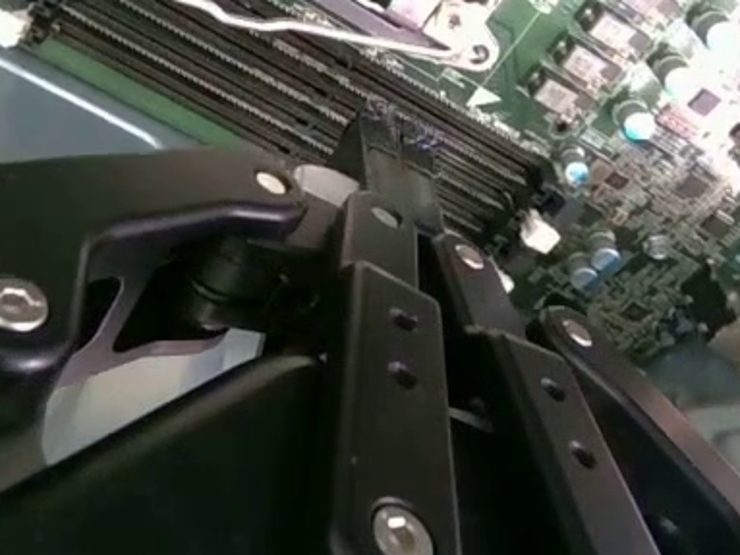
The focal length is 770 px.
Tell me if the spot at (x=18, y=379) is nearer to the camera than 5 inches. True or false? True
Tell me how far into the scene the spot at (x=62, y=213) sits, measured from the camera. About 83 millimeters
